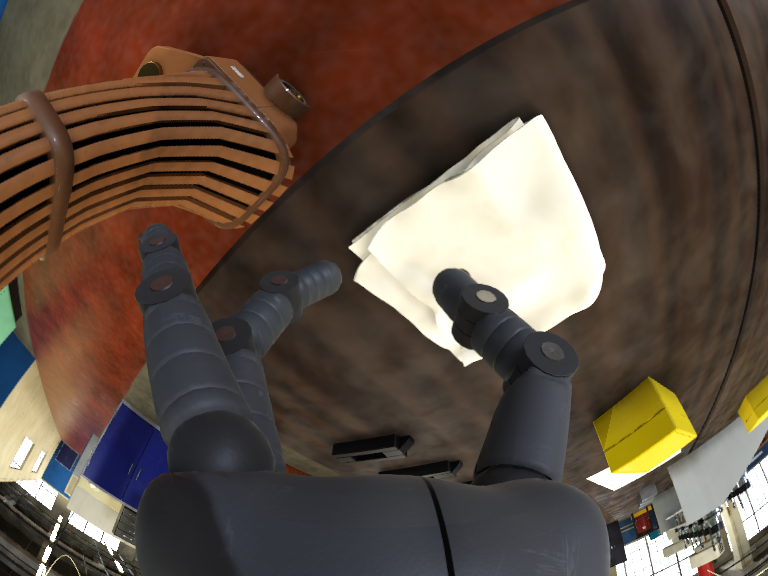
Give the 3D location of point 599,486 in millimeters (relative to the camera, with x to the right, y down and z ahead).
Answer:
(493, 454, 470)

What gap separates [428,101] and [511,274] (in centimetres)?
11.0

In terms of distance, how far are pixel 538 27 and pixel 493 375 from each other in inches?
9.73

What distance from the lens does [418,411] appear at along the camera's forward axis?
271mm

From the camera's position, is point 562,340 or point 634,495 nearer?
point 562,340

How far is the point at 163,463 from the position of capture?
2121 millimetres

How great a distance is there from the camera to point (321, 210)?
16.7cm

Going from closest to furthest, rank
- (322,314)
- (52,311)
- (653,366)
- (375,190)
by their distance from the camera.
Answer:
(375,190) < (322,314) < (653,366) < (52,311)

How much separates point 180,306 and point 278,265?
13.2 cm

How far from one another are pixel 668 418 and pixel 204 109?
2.959ft

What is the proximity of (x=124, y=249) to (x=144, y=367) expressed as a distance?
1.06m

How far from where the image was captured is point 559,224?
0.14 meters

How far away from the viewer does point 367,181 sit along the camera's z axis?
0.16 metres

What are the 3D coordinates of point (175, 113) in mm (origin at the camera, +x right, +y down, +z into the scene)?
(-388, -325, 410)

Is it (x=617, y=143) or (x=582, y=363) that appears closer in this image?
(x=617, y=143)

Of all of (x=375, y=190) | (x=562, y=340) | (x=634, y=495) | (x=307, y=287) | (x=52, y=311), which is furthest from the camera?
(x=52, y=311)

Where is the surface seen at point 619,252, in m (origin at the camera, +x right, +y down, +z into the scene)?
(0.163, -0.025, 0.167)

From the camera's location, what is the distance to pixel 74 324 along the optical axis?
5.158 ft

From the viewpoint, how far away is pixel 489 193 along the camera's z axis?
0.463ft

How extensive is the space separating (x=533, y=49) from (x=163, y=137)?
1.879 feet

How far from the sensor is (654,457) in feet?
0.71

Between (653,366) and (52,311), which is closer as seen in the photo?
(653,366)

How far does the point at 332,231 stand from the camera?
174 mm
